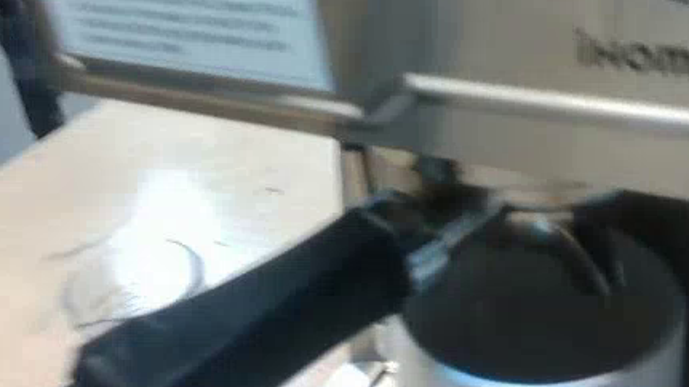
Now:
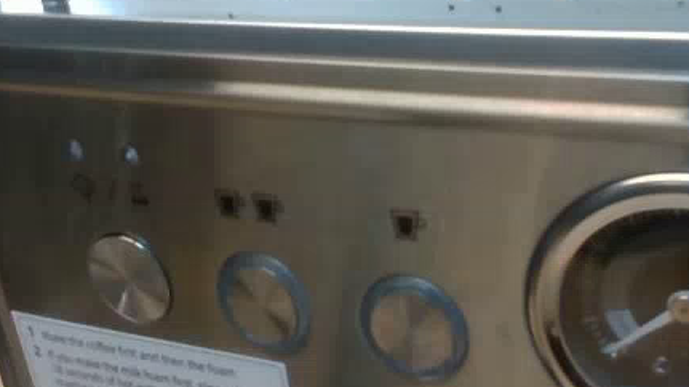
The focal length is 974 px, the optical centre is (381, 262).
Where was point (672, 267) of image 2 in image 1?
out of view
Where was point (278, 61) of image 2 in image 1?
out of view
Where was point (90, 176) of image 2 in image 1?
out of view
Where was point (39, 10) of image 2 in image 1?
out of view
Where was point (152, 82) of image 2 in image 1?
out of view
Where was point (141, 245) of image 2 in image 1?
out of view
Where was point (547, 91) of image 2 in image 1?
out of view
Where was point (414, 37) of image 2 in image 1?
out of view
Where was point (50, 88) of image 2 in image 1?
out of view
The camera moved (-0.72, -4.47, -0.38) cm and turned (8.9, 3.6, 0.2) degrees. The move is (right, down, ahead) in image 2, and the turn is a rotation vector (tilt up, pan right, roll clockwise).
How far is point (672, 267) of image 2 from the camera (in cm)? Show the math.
Same point in image 1: out of view, so can't triangulate
Depth by eye ≈ 14.3 cm
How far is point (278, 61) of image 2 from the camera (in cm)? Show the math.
Same point in image 1: out of view, so can't triangulate
Depth by eye ≈ 15.5 cm
